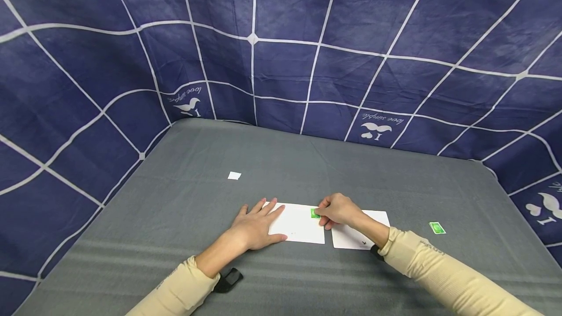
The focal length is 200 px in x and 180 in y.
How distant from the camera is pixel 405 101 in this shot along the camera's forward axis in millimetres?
533

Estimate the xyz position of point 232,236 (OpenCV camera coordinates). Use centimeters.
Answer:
(-7.8, 14.2, 32.8)

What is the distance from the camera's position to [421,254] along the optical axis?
0.280 meters

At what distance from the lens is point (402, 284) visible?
382mm

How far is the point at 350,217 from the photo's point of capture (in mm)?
359

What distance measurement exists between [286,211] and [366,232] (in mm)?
181

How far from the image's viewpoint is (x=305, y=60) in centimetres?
48.8

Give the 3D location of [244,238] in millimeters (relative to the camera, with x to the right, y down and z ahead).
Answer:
(-60, 146, 332)

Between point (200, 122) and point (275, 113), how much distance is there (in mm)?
247

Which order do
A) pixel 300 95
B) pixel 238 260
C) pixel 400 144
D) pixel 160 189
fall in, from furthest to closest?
1. pixel 400 144
2. pixel 300 95
3. pixel 160 189
4. pixel 238 260

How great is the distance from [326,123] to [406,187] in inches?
11.87

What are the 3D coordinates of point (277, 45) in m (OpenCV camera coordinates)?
(-0.008, -0.283, 0.459)

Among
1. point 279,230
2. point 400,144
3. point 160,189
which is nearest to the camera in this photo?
point 279,230

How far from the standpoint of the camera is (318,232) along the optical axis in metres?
0.438

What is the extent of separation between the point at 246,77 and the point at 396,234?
493 mm

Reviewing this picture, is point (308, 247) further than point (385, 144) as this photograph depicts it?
No

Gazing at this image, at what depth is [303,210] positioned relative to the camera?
0.474m

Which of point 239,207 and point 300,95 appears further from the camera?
point 300,95

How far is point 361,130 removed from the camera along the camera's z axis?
63.3cm

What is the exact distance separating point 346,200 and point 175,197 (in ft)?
1.236

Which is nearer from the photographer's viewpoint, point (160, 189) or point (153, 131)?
point (160, 189)

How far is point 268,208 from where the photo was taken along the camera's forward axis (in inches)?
17.66

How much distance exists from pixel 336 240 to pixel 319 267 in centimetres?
7.0
